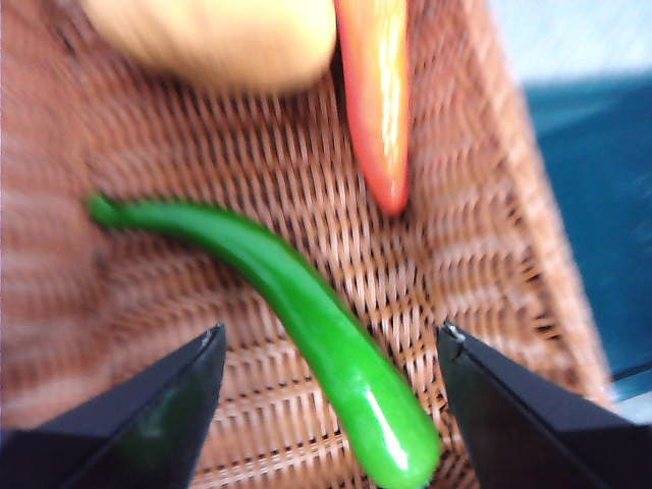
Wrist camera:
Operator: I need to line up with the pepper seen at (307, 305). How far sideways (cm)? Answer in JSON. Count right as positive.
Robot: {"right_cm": -1.1}
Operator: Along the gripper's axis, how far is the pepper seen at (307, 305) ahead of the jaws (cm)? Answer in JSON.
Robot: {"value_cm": 4.7}
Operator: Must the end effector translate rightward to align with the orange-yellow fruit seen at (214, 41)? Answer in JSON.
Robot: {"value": false}
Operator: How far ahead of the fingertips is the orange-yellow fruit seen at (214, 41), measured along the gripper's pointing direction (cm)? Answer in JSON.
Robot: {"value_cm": 7.6}
